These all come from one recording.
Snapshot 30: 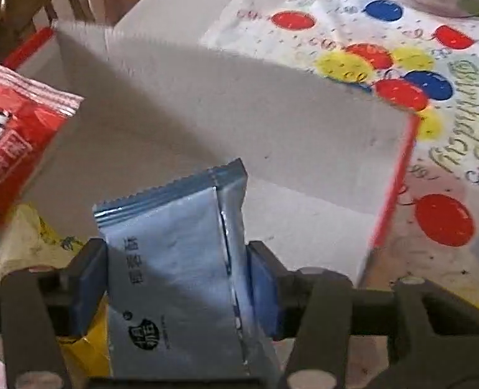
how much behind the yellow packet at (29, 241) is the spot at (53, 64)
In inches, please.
Approx. 2.9 inches
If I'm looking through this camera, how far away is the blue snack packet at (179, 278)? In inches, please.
Approx. 5.4 inches
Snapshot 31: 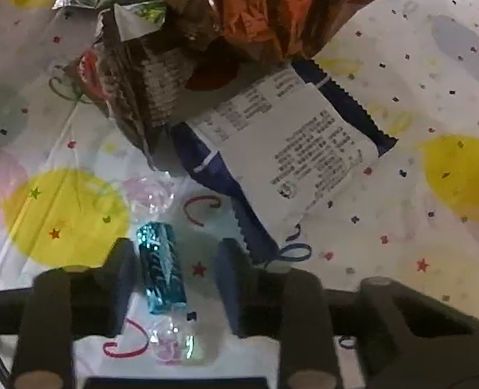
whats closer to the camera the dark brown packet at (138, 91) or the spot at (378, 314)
The spot at (378, 314)
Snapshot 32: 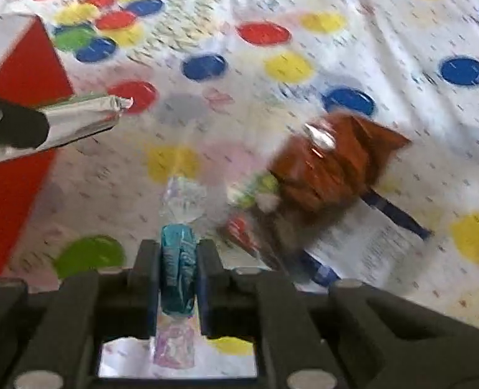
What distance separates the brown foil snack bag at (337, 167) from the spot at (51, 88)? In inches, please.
Approx. 9.4 inches
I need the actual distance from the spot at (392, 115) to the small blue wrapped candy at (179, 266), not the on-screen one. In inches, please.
Approx. 11.7 inches
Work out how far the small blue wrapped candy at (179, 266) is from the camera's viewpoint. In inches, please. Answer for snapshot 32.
Approx. 5.0 inches
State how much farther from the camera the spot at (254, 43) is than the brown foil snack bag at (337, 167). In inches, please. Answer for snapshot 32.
Approx. 5.9 inches
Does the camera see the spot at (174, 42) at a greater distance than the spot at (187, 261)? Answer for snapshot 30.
Yes
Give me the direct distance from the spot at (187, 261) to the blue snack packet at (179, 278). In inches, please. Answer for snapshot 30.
Approx. 0.2 inches
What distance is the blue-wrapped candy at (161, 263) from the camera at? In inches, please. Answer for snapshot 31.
Approx. 5.9 inches
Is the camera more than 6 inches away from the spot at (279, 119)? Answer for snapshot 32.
Yes
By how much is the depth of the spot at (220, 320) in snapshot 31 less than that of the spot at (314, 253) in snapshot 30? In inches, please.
6.1 inches
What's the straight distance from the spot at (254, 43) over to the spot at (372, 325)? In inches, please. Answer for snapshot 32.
Approx. 15.7 inches
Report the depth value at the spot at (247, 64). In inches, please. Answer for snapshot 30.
Approx. 11.1 inches
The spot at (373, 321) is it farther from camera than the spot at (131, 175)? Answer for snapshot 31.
No
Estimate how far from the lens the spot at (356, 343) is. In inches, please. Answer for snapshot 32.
Approx. 3.0 inches
